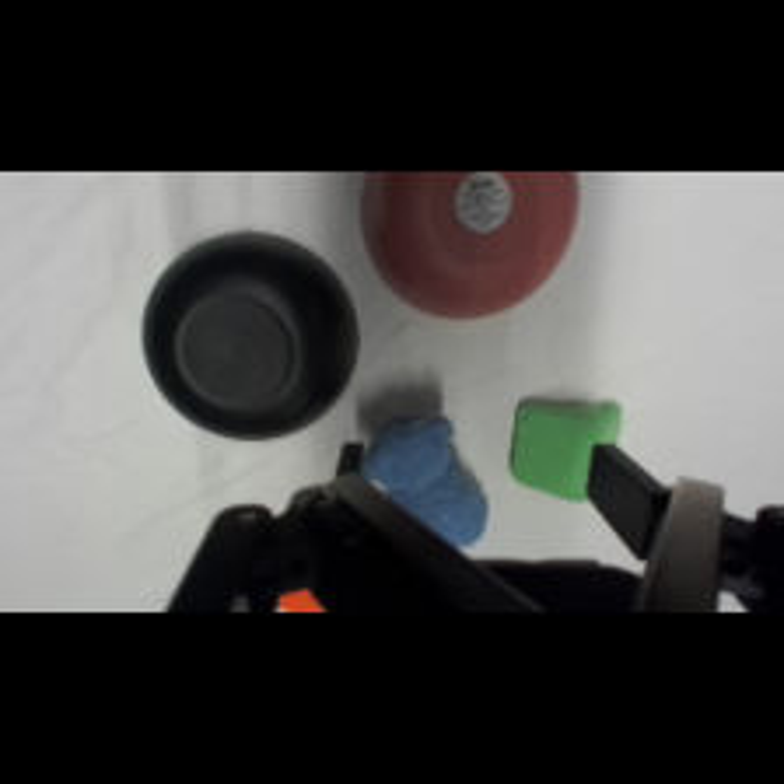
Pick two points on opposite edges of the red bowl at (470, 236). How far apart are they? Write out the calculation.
Real span ≈ 15.9 cm
Opposite edges: (369, 245), (565, 245)
Span in pixels = 565 - 369 = 196 px
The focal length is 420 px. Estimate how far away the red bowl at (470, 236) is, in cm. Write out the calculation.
Depth = focal length × real span / span in pixels = 420 × 15.9 / 196 = 34.1 cm
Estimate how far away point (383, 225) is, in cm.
33.0
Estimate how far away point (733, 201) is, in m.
0.36
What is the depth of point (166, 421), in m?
0.37
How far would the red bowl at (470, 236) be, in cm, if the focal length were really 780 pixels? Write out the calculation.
Depth = focal length × real span / span in pixels = 780 × 15.9 / 196 = 63.3 cm
